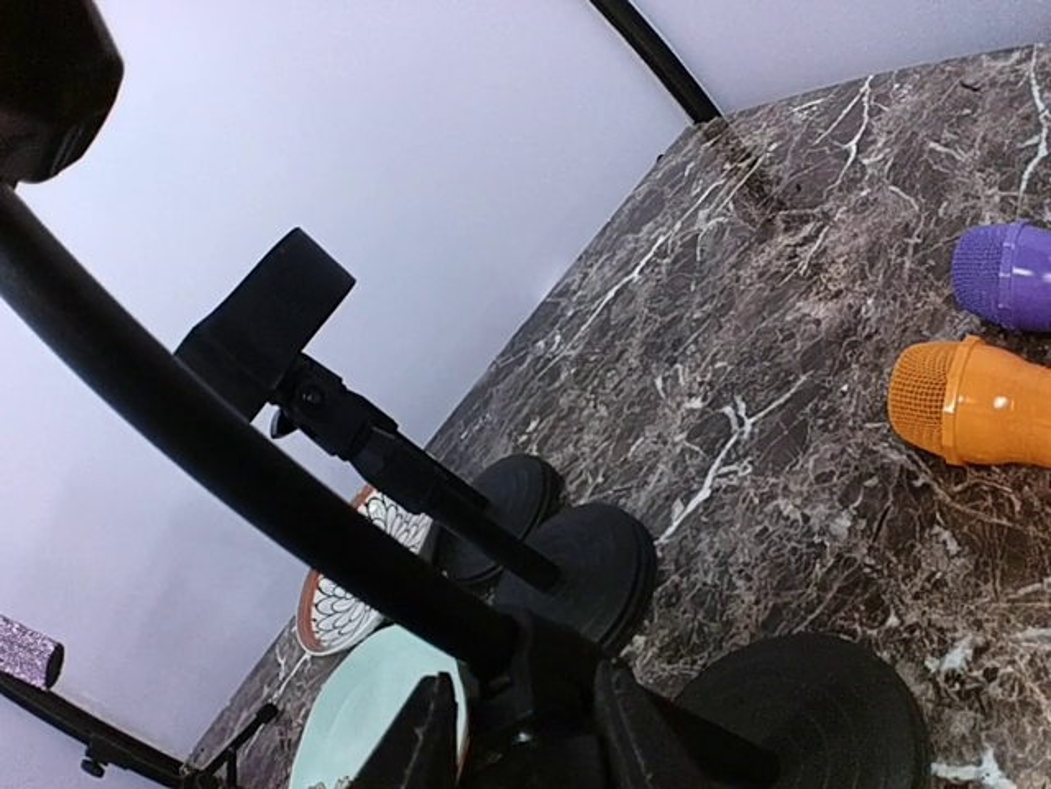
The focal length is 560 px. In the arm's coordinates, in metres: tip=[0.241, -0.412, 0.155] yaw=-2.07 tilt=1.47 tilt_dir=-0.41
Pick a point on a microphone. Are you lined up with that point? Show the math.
Microphone: pixel (969, 401)
Spot straight below the gripper: (525, 695)
Gap right in the image ≈ 0.124 m
Gap up in the image ≈ 0.077 m
Image right, in the arm's axes = (cos(yaw), sin(yaw)) = (cos(-2.07), sin(-2.07)) = (-0.479, -0.878)
Image up, in the arm's axes = (-sin(yaw), cos(yaw)) = (0.878, -0.479)
Move = gap right × image right + gap up × image up = 0.124 × (-0.479, -0.878) + 0.077 × (0.878, -0.479) = (0.008, -0.146) m
New position = tip + move = (0.241, -0.412) + (0.008, -0.146) = (0.249, -0.558) m
Distance to move = √(0.008² + (-0.146)²) = 0.146 m
Lined up (within 0.02 m)? 0.146 ≥ 0.02, so no
